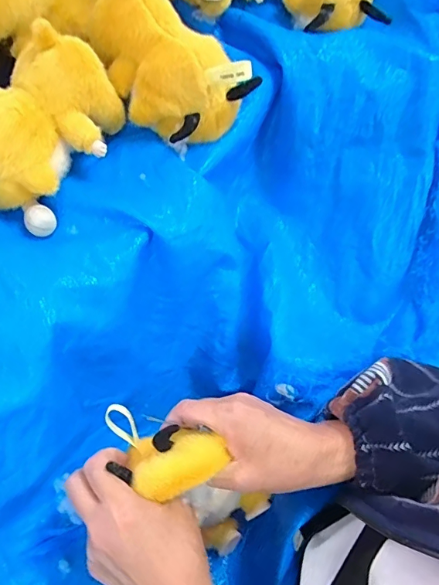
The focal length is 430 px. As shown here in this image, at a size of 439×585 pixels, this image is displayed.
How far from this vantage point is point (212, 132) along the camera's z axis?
40.4cm

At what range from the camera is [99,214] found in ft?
1.181

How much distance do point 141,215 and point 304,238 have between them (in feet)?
0.729

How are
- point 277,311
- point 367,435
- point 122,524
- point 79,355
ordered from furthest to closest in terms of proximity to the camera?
point 277,311 → point 79,355 → point 367,435 → point 122,524

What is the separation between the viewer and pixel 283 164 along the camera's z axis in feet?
1.631

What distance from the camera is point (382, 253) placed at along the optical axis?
0.489m

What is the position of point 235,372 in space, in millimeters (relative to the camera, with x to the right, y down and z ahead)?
(16, 85, 446)

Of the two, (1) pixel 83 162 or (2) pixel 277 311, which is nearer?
(1) pixel 83 162

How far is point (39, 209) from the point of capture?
0.342 meters

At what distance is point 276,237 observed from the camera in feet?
1.681

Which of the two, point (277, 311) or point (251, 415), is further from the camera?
point (277, 311)

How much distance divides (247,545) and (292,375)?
153 mm

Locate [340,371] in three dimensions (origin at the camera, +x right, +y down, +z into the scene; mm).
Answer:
(109, 73, 393)

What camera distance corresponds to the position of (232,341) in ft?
1.452

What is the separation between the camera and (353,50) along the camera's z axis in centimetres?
45.4

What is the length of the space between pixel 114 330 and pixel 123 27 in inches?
9.79

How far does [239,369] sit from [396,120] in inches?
11.57

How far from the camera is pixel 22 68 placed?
35.0cm

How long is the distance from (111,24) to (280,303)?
283 mm

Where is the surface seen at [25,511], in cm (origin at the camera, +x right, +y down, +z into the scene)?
(-17.5, 19.9, 36.1)

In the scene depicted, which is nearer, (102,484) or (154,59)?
(102,484)

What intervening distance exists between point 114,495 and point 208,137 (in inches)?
12.13

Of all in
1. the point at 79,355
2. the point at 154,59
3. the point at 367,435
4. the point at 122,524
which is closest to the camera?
the point at 122,524
